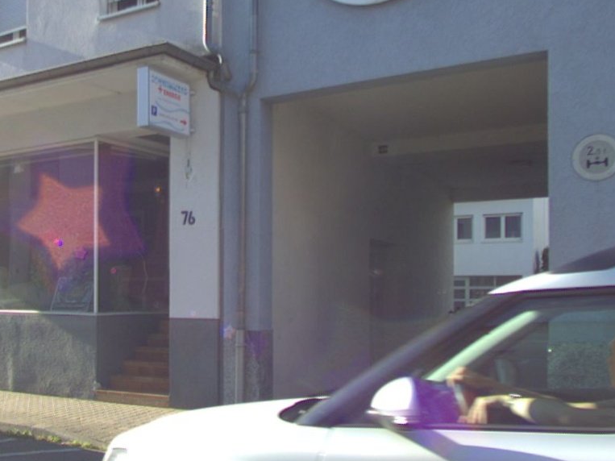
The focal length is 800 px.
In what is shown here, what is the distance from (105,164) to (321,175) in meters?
3.12

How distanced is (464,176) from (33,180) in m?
8.70

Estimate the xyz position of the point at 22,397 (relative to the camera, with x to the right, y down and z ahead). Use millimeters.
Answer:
(-3989, 2292, 10740)

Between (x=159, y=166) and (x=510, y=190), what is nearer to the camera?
(x=159, y=166)

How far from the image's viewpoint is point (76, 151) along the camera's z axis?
10595 mm

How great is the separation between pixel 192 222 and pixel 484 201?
39.0 ft

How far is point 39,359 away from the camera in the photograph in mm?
10611

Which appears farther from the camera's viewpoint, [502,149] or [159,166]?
[502,149]

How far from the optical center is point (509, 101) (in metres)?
11.0

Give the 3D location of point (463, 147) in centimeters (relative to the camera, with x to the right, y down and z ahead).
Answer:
(237, -126, 1358)

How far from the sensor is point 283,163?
1065 centimetres

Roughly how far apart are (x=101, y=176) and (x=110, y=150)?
38 centimetres

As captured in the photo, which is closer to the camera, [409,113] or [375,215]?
[409,113]

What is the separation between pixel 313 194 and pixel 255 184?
2322 millimetres

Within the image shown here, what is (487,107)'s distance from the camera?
1113 centimetres

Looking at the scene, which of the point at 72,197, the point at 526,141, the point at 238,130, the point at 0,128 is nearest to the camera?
the point at 238,130

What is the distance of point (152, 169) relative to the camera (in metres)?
12.1

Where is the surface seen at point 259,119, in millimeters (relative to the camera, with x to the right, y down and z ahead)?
(-579, -1255, 9572)

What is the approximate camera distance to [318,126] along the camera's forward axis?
11.9 m

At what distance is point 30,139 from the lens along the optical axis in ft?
36.2

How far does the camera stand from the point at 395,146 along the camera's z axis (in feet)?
44.8

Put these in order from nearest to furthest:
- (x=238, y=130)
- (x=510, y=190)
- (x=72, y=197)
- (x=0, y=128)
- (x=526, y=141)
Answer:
(x=238, y=130) < (x=0, y=128) < (x=526, y=141) < (x=72, y=197) < (x=510, y=190)

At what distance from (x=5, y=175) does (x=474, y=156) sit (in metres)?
7.30
